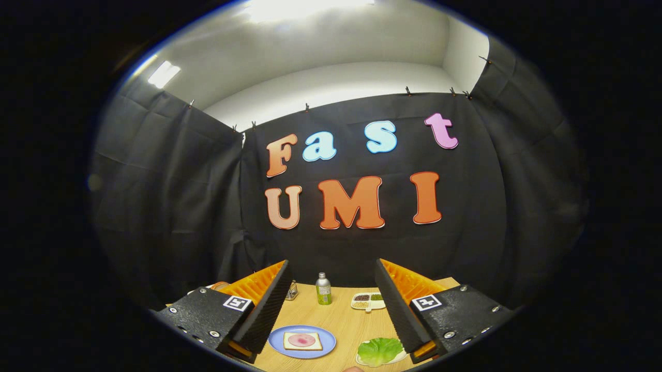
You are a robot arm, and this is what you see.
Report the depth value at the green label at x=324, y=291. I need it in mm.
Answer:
588 mm
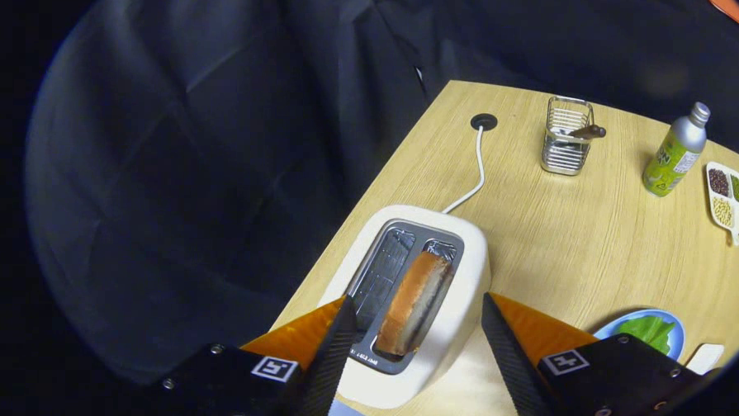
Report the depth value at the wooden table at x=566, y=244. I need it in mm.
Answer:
302 mm
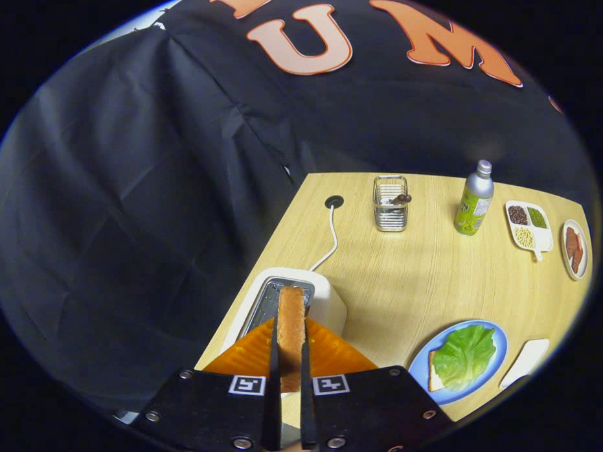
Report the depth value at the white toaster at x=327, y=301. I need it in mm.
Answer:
241 mm
